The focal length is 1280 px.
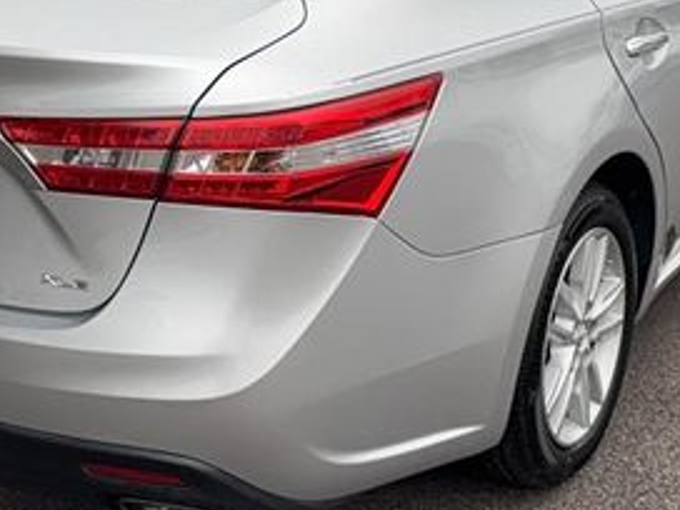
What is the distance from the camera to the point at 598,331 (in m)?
3.06

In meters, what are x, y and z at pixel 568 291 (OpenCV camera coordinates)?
(0.50, 0.08, 2.87)

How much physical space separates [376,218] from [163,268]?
0.37 meters

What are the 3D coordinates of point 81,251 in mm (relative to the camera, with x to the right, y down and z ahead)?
(-437, -6, 2139)

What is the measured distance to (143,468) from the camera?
2154 millimetres

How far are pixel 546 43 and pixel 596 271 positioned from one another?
0.61m

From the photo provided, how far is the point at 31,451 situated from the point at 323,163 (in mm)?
721

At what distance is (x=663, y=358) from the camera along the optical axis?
12.3ft

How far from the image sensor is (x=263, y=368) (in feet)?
6.92

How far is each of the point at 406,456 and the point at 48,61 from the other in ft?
3.20

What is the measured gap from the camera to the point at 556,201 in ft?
8.52

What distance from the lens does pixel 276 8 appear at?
223 centimetres

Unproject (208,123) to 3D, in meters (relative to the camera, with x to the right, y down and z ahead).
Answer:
(-0.21, -0.21, 2.04)

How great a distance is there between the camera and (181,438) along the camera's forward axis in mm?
2116

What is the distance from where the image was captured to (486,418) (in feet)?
8.40

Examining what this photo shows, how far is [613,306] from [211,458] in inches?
52.0

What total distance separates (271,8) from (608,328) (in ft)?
4.28

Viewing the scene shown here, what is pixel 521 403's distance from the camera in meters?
2.73
